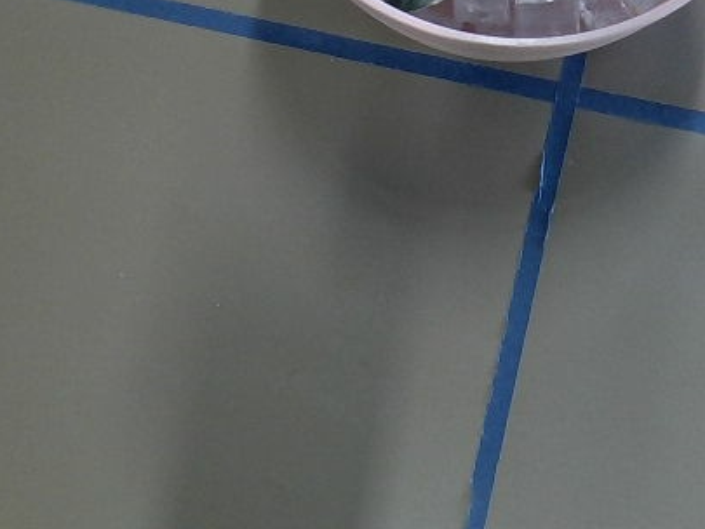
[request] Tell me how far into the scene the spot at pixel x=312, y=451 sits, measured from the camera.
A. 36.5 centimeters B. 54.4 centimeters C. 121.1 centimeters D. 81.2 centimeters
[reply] A. 36.5 centimeters
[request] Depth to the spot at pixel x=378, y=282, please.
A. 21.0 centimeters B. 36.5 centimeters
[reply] B. 36.5 centimeters
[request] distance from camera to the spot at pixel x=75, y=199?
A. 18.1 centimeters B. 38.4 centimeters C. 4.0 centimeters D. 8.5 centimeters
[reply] B. 38.4 centimeters
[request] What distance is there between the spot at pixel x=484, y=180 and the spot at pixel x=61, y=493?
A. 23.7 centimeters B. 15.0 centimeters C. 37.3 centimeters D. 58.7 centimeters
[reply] A. 23.7 centimeters
